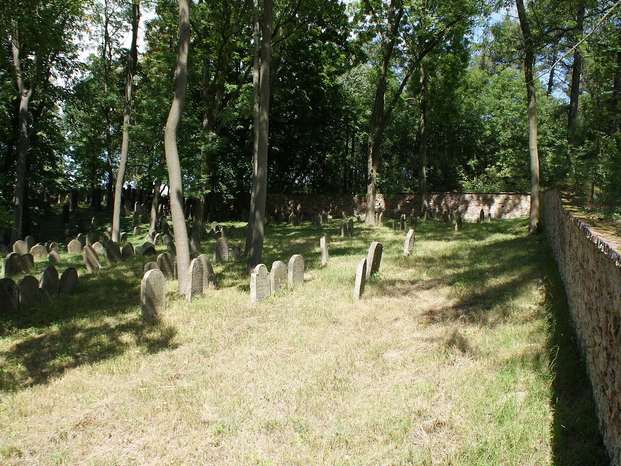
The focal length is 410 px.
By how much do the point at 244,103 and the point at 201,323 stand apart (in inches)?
544

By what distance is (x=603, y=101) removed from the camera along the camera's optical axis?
12.7 meters

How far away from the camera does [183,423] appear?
158 inches

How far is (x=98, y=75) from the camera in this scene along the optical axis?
20.7 meters

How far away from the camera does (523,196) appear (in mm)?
23644

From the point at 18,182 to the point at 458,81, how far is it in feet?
69.7

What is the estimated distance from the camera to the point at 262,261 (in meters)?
11.4

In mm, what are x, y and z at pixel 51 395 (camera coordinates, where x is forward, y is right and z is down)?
(4535, -2846, 1778)

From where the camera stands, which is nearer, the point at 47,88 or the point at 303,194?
the point at 47,88

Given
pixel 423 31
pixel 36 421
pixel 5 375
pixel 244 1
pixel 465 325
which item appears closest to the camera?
pixel 36 421

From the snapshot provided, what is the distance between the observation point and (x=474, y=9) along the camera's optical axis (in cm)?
1504

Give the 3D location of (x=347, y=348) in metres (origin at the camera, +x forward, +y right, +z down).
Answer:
(5.56, 0.50, 1.56)

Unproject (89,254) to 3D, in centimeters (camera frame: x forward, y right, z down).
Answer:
(1093, -585, 58)

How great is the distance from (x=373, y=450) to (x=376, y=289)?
4766 mm

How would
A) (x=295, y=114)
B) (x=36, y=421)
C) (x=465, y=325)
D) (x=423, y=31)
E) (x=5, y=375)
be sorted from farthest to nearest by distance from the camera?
(x=295, y=114)
(x=423, y=31)
(x=465, y=325)
(x=5, y=375)
(x=36, y=421)

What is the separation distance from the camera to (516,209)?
23.7 metres

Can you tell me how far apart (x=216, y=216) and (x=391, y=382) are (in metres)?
21.6

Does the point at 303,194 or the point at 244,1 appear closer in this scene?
the point at 244,1

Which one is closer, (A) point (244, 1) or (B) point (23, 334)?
(B) point (23, 334)

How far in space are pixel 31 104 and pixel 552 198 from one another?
72.3 ft

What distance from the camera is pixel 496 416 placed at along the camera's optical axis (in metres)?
3.85

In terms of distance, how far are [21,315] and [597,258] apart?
334 inches

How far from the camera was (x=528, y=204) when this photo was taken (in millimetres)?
23332
